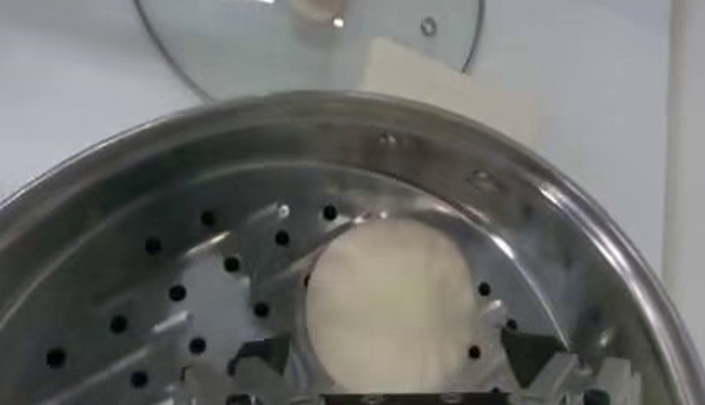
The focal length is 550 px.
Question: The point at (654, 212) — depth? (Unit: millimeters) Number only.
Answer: 481

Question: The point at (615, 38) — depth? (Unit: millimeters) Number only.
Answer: 499

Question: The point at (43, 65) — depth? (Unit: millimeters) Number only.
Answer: 378

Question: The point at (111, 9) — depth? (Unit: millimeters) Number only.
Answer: 395

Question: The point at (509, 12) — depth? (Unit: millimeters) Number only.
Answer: 472

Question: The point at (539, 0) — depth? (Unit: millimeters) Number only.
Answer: 483

